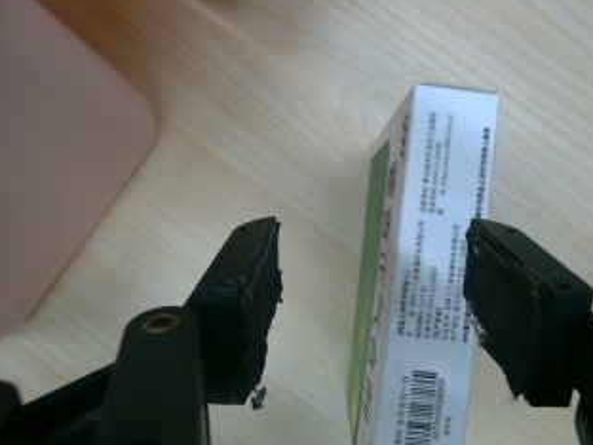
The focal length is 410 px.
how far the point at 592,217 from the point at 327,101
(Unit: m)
roughly 0.161 m
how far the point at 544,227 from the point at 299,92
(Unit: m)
roughly 0.154 m
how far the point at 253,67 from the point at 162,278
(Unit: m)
roughly 0.123 m
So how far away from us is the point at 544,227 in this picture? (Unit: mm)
Around 217 mm.
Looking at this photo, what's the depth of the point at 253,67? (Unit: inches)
Roughly 8.9 in.
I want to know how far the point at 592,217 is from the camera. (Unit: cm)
Estimated at 21.5 cm.
